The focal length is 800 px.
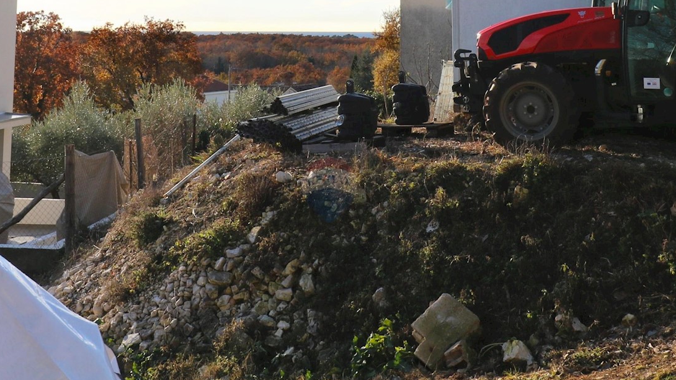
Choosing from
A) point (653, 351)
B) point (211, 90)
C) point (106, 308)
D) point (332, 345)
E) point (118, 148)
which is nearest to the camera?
point (653, 351)

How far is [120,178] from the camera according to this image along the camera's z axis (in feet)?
49.0

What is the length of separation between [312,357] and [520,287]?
7.67ft

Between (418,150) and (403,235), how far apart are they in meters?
2.19

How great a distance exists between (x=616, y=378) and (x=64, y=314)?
177 inches

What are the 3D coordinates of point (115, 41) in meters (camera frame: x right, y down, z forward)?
(-12.61, -8.37, 45.00)

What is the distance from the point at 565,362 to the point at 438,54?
2066 cm

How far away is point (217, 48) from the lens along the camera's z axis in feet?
232

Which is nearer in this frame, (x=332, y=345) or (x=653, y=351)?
(x=653, y=351)

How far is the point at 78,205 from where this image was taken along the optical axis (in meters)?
13.5

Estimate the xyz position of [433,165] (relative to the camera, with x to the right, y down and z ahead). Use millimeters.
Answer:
(1207, -309, 10062)

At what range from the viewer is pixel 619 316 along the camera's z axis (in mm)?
7794

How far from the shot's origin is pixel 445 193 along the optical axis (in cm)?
966

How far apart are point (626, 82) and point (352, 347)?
4742 millimetres

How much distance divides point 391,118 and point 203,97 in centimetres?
2828

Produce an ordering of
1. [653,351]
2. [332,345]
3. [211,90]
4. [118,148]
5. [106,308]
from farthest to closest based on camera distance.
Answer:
[211,90] > [118,148] > [106,308] > [332,345] > [653,351]

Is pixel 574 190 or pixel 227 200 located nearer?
pixel 574 190

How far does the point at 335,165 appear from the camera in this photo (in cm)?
1083

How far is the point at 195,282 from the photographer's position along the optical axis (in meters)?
9.84

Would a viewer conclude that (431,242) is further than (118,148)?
No

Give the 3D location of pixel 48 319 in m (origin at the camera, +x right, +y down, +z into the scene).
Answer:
(-1.69, 0.76, 4.63)

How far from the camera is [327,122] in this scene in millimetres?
13403

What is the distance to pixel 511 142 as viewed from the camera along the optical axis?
10278mm
